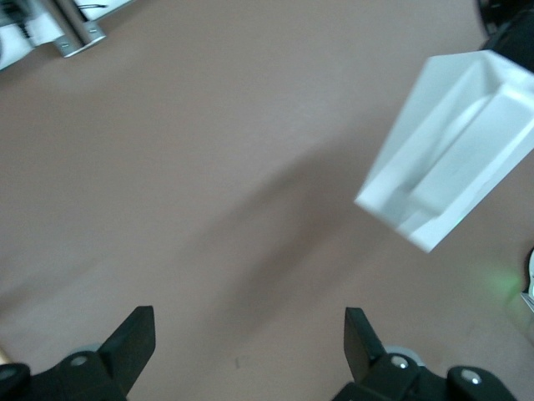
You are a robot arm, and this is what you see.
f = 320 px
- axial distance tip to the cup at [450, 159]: 3 in
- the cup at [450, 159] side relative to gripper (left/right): right
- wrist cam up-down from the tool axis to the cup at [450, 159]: 3 in up
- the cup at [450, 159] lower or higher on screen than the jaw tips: higher
